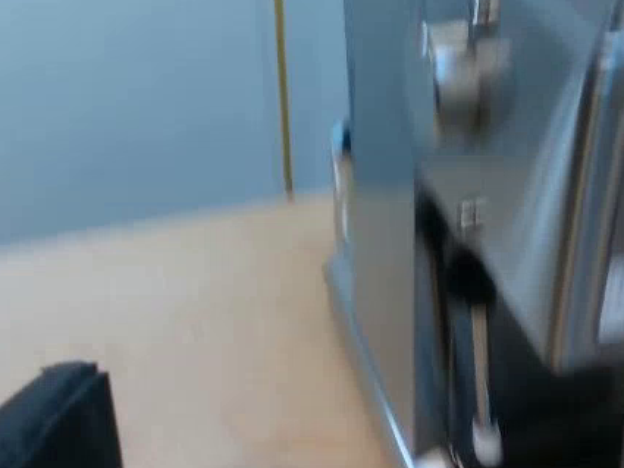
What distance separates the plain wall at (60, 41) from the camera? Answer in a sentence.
I'd say 1041 millimetres.
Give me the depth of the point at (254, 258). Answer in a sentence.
That's 664 millimetres.
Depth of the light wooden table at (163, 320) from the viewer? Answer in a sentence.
The depth is 620 millimetres.
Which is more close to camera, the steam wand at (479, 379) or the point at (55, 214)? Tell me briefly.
Going with the steam wand at (479, 379).
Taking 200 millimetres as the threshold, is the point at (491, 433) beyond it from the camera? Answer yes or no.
Yes
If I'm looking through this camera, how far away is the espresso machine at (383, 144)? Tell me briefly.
Around 405 millimetres.
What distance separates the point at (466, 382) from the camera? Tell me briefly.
Estimated at 421 millimetres.
